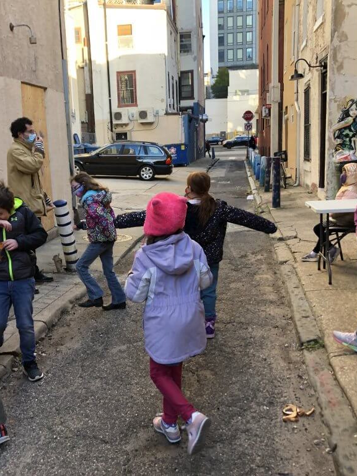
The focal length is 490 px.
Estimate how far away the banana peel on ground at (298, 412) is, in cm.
338.7
